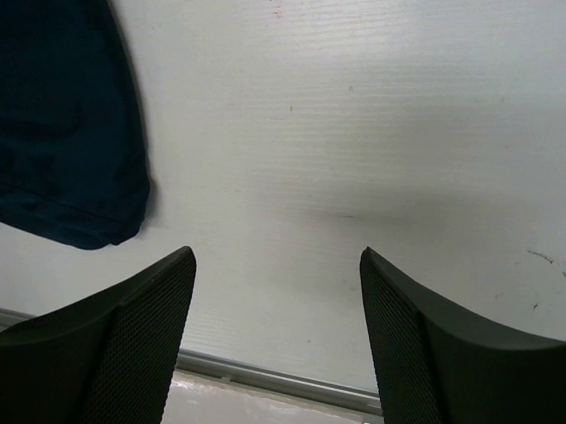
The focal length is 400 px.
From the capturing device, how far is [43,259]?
14.96 inches

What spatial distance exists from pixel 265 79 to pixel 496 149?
13.4 centimetres

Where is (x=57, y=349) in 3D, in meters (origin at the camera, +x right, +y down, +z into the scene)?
(-0.037, 0.023, 0.065)

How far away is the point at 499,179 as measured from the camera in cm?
21.4

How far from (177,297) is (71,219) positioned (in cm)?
22.1

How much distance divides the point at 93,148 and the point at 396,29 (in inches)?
8.34

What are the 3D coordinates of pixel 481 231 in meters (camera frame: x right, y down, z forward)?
(0.118, 0.012, 0.230)

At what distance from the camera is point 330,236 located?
0.265 metres

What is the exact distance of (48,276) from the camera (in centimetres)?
39.0

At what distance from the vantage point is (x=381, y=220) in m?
0.248

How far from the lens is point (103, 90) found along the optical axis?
253 millimetres

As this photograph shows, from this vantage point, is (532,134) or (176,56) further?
(176,56)

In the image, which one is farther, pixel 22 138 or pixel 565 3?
pixel 22 138

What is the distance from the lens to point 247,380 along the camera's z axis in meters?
0.363

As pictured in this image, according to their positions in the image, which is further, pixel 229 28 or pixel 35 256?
pixel 35 256

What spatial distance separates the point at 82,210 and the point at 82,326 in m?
0.258

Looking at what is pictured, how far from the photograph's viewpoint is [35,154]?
282 millimetres
